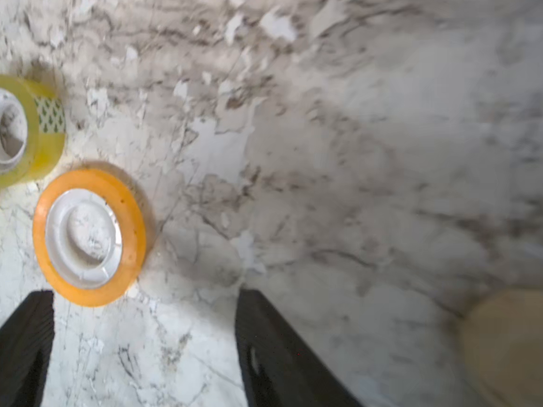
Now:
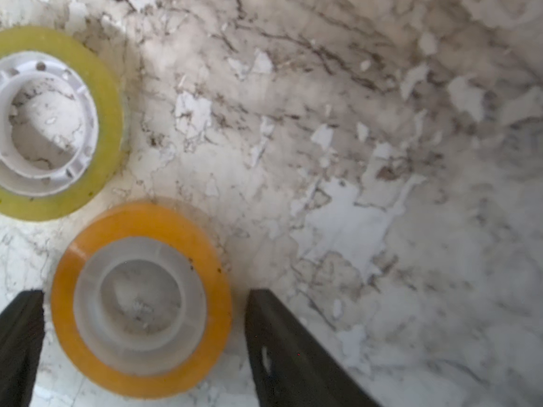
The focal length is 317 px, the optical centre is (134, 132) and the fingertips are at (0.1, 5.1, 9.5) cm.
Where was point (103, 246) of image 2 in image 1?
[54, 202]
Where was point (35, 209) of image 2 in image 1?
[6, 179]
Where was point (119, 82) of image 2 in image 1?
[48, 94]
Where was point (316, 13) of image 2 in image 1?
[156, 8]
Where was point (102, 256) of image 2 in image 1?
[55, 209]
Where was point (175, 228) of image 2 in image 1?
[92, 179]
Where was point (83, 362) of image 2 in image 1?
[57, 285]
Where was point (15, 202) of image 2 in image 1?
out of view
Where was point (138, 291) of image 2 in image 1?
[90, 233]
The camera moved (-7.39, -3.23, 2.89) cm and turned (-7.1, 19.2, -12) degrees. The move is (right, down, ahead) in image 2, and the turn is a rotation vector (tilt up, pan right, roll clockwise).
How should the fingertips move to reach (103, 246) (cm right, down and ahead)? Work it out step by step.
Same point in image 1: (54, 202)
Lens distortion: small
Corrected for the turn = (54, 202) rotated by (7.1, -19.2, 12) degrees = (-83, 137)
Disparity in x = -83 - 103 = -186 px
Pixels from centre = -83 - 134 = -217 px
Depth = (focal length * move right - pixels from centre * move ahead) / disparity = (317 * (-7.39) - (-217) * 2.89) / (-186) = (-2342.63 - (-627.13)) / (-186) = -1715.5 / (-186) = 9.2 cm
Right of the camera: about -0.9 cm
Down from the camera: about 3.1 cm
Offset = (right, down, depth) - fingertips = (-0.9, 3.1, 9.2) - (0.1, 5.1, 9.5) = (-1.0, -2.0, -0.3) cm
Is that point where the fingertips would close? no
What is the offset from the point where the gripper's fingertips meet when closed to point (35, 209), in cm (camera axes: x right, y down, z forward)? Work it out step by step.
Same point in image 1: (6, 179)
Lens distortion: small
Corrected for the turn = (6, 179) rotated by (7.1, -19.2, 12) degrees = (-146, 99)
Disparity in x = -146 - 35 = -181 px
Pixels from centre = -146 - 134 = -280 px
Depth = (focal length * move right - pixels from centre * move ahead) / disparity = (317 * (-7.39) - (-280) * 2.89) / (-181) = (-2342.63 - (-809.2)) / (-181) = -1533.43 / (-181) = 8.5 cm
Right of the camera: about -2.6 cm
Down from the camera: about 1.9 cm
Offset = (right, down, depth) - fingertips = (-2.6, 1.9, 8.5) - (0.1, 5.1, 9.5) = (-2.7, -3.2, -1.0) cm
Is that point where the fingertips would close? no
